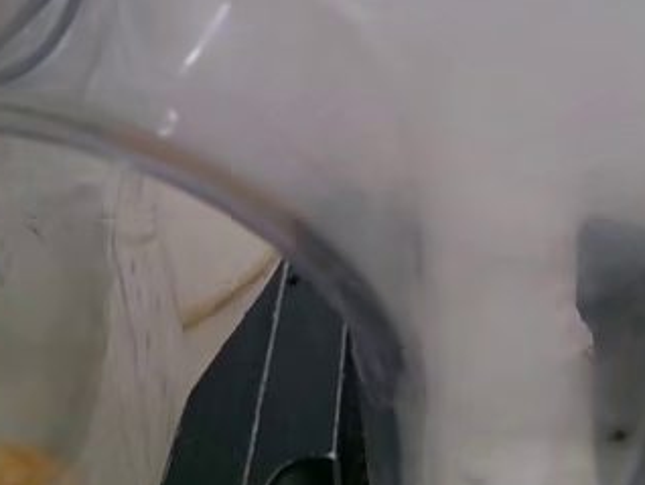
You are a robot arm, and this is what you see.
- Check whether the distance from the camera to pixel 351,388 is below 1 inch.
= No.
- Estimate how far from the lens pixel 327,329 is. Answer in inches. Number only.
= 2.8
- i need the depth for pixel 191,408
Answer in inches. Number only.
= 2.6
- what is distance of pixel 313,445 to the camera
Answer in inches. Number only.
= 2.5
- Pixel 203,412: less than 6 inches from camera?
= Yes.
